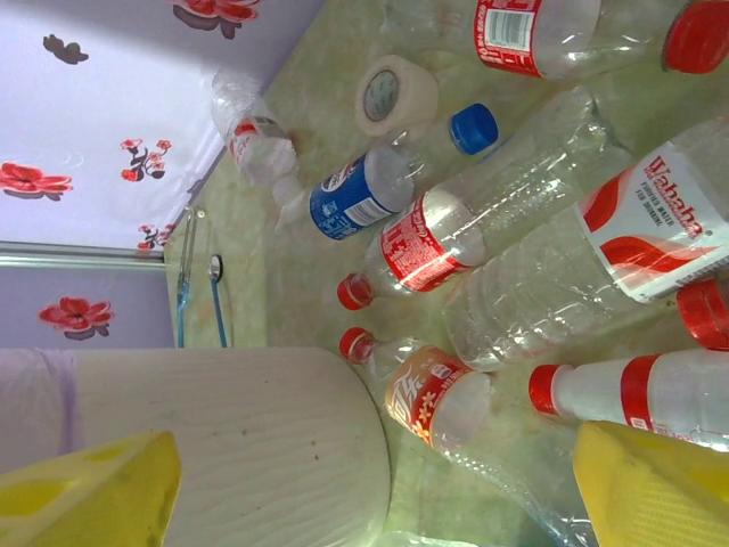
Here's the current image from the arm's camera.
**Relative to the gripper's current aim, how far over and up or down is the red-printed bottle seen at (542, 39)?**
right by 9.6 cm / up by 8.8 cm

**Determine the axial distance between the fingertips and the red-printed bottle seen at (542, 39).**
20.8 cm

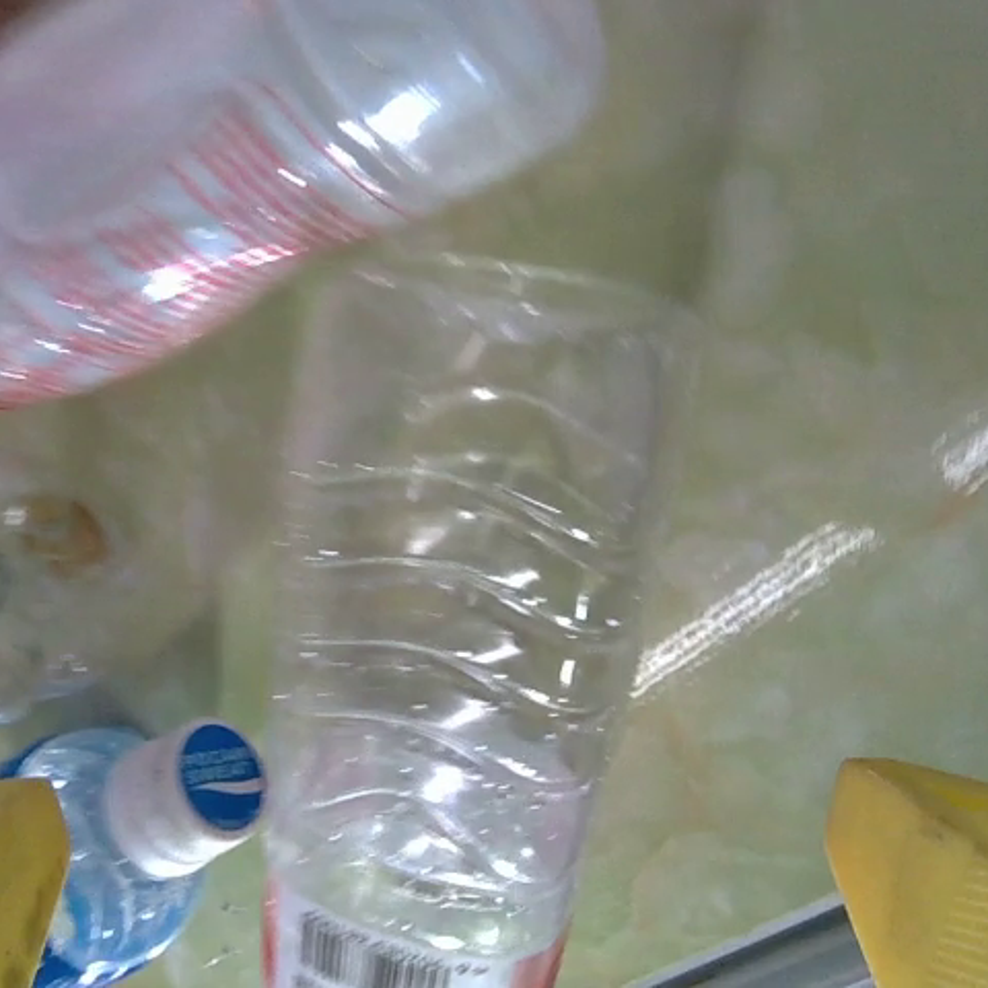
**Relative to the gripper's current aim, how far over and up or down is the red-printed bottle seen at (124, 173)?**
left by 4.5 cm / up by 6.6 cm

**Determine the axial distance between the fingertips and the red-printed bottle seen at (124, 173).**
5.3 cm

